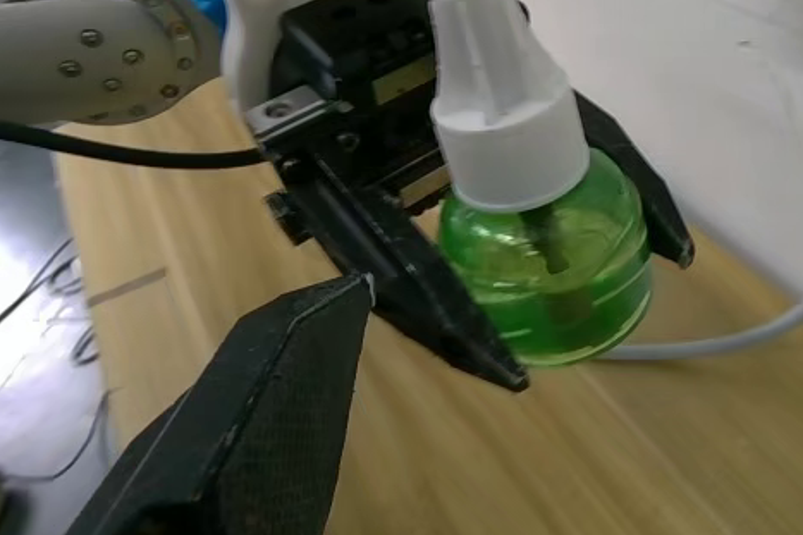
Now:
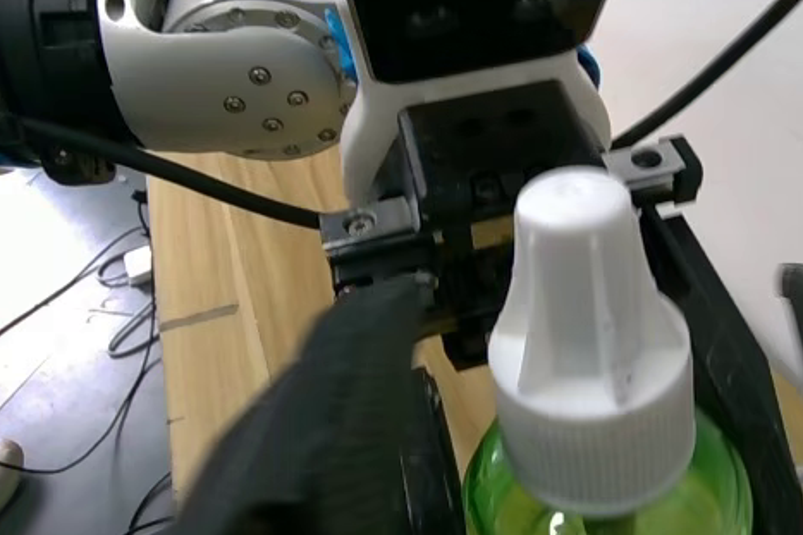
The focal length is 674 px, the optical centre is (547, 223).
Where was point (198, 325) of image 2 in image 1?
[127, 295]
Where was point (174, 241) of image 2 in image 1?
[92, 217]
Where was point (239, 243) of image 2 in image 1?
[160, 206]
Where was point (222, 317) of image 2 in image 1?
[151, 283]
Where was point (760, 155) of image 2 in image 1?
[673, 23]
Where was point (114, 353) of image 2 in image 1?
[79, 359]
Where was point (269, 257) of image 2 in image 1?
[192, 215]
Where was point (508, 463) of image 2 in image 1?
moved
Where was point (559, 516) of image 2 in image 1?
moved
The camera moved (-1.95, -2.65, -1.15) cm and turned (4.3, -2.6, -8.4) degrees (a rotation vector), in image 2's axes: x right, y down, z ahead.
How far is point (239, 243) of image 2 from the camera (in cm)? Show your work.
Same point in image 1: (160, 206)
Lens distortion: small
With the camera's turn undone = (160, 206) rotated by (-4.3, 2.6, 8.4) degrees = (203, 204)
Disparity in y = 204 - 243 = -39 px
Pixels from centre = 204 - 223 = -19 px
Depth = (focal length * move down - pixels from centre * move ahead) / disparity = (674 * (-2.65) - (-19) * (-1.15)) / (-39) = (-1786.1 - 21.85) / (-39) = -1807.95 / (-39) = 46.4 cm
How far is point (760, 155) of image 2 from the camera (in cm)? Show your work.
Same point in image 1: (673, 23)
Lens distortion: small
With the camera's turn undone = (673, 23) rotated by (-4.3, 2.6, 8.4) degrees = (726, 97)
Disparity in y = 97 - 155 = -58 px
Pixels from centre = 97 - 223 = -126 px
Depth = (focal length * move down - pixels from centre * move ahead) / disparity = (674 * (-2.65) - (-126) * (-1.15)) / (-58) = (-1786.1 - 144.9) / (-58) = -1931 / (-58) = 33.3 cm
